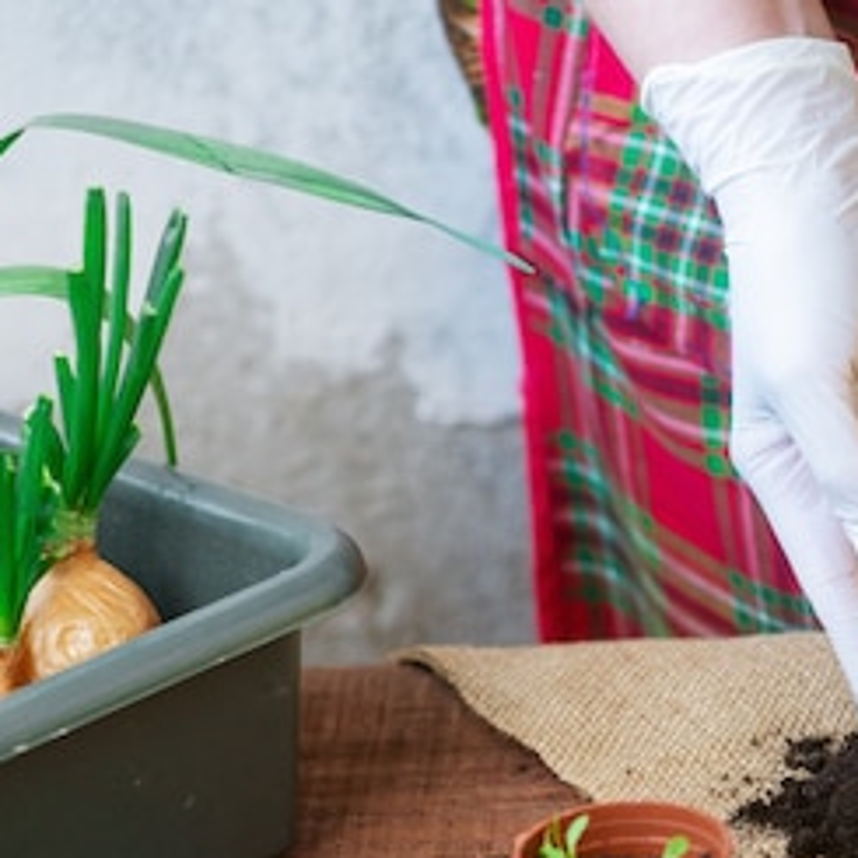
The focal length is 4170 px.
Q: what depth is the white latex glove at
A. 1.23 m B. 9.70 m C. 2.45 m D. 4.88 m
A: A
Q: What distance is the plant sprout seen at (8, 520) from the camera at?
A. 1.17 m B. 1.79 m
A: A
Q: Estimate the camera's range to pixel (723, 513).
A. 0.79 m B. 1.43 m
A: B
